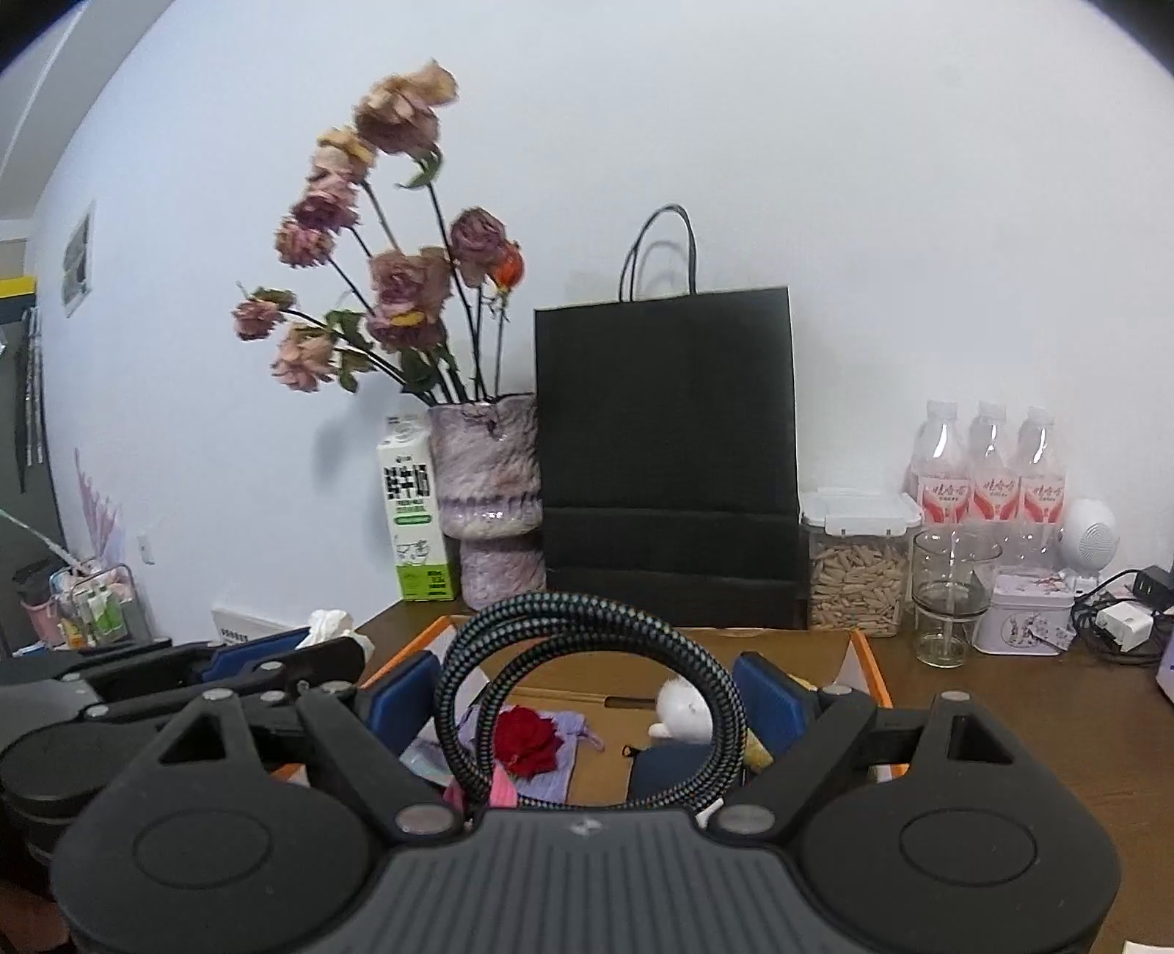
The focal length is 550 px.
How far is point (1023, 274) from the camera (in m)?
0.405
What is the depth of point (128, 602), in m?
1.279
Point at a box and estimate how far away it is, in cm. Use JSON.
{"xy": [613, 690], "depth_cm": 43.3}
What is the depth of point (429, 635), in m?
0.422
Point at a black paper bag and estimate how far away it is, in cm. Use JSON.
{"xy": [666, 405], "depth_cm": 49.6}
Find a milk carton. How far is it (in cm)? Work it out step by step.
Pixel: (425, 574)
Endpoints: (397, 417), (430, 599)
Span in the image = √((430 − 397)² + (599 − 417)²) = 185 px
Actual span ≈ 23.6 cm
Depth = focal length × actual span / span in the image = 550 × 23.6 / 185 = 70.2 cm
